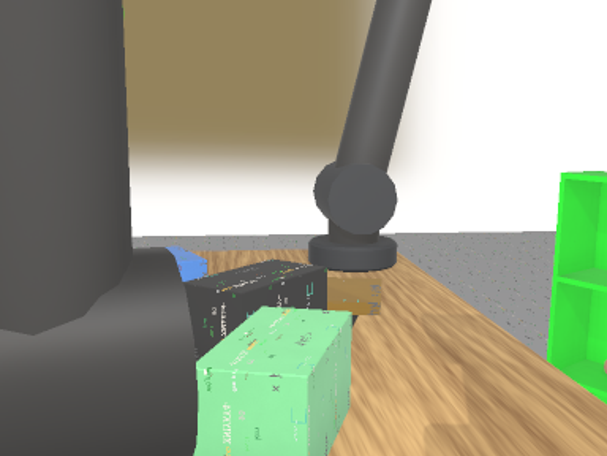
Checking the surface at 582,406 against the box located at 272,402, the one with less depth is the box located at 272,402.
From the look of it, the surface at 160,344 is 231 millimetres from the camera.
The distance from the camera to the surface at 26,380 comes out to 218 millimetres.
The surface at 160,344 and the surface at 582,406 sit about 385 millimetres from each other.
Along the camera's viewing axis, the surface at 525,448 is 434 millimetres out.
Along the camera's viewing axis, the surface at 429,406 is 508 millimetres out.
Of the surface at 165,347 and the surface at 217,439, the one with the larger depth is the surface at 217,439.
